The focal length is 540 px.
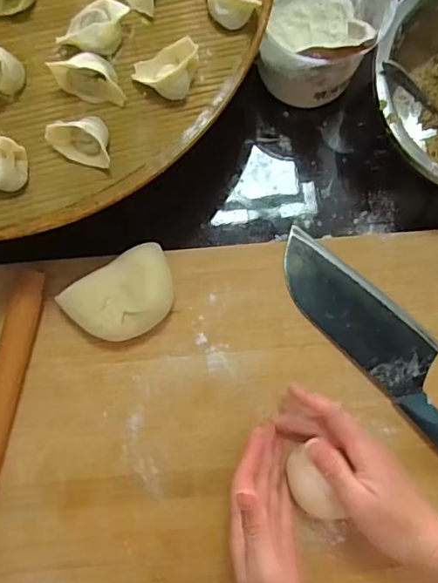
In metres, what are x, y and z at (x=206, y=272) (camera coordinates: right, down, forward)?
(-0.011, -0.017, 0.487)

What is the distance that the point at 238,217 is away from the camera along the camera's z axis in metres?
0.51

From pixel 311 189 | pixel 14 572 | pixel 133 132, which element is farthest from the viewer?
pixel 311 189

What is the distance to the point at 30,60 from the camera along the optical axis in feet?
1.30

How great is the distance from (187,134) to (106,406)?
23.7cm

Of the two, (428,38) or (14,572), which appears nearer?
(14,572)

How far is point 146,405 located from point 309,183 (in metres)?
0.26

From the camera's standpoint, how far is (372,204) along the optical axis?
1.680 feet

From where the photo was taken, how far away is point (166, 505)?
18.03 inches

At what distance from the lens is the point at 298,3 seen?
49.3 centimetres

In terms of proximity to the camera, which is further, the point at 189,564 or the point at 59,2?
the point at 189,564

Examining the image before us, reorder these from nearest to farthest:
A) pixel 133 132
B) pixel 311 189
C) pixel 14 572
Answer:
pixel 133 132 → pixel 14 572 → pixel 311 189

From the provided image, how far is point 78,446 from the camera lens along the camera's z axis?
1.525 feet

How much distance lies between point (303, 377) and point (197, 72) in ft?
0.86

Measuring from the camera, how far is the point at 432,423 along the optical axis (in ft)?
1.50

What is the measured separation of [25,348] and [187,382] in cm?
13.8

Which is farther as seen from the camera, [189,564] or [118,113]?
[189,564]

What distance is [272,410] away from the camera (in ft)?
1.53

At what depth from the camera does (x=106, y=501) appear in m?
0.46

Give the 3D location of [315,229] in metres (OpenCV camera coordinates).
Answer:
(0.092, -0.059, 0.513)

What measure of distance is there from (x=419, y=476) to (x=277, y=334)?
0.18 metres

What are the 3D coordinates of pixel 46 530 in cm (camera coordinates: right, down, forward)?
(-14.4, 20.1, 45.5)

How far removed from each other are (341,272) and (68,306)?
236 mm
